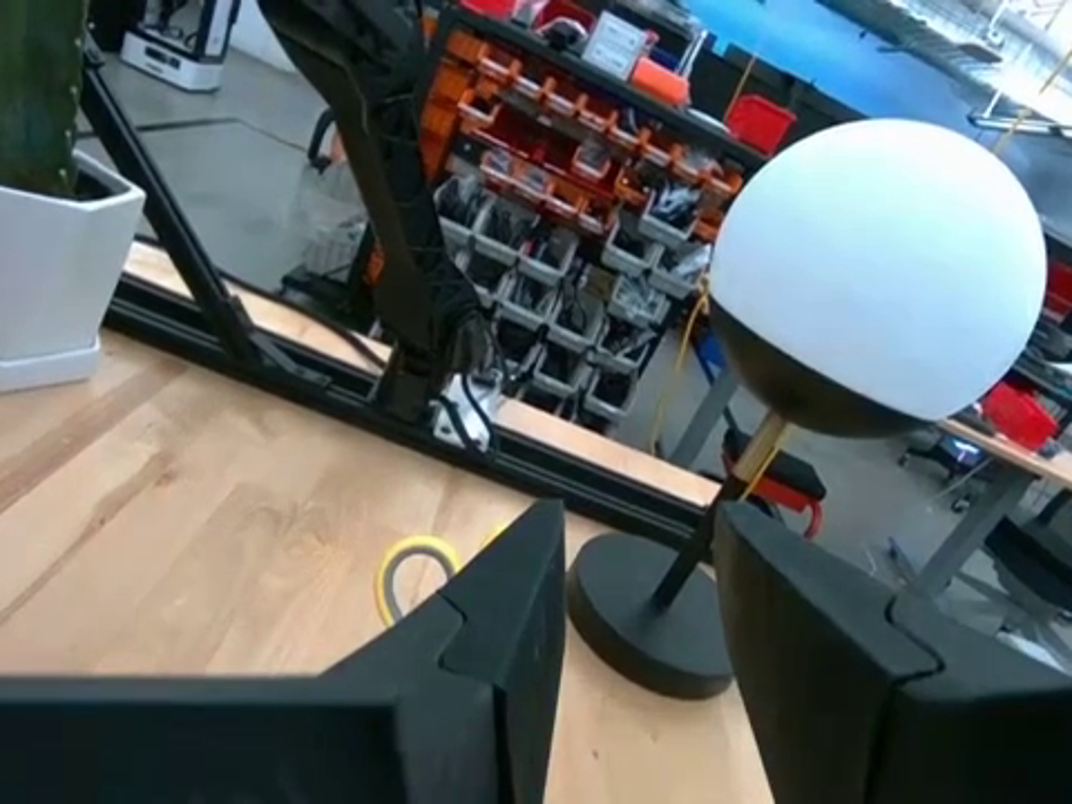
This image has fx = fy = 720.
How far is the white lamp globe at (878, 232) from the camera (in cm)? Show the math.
Actual span ≈ 18.3 cm
Endpoints: (878, 121), (878, 434)
Span in pixels = 434 − 121 = 313 px
Depth = focal length × actual span ÷ span in pixels = 720 × 18.3 ÷ 313 = 42.1 cm
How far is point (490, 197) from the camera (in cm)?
219.0
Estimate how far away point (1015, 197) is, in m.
0.399
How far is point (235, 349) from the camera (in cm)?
60.5
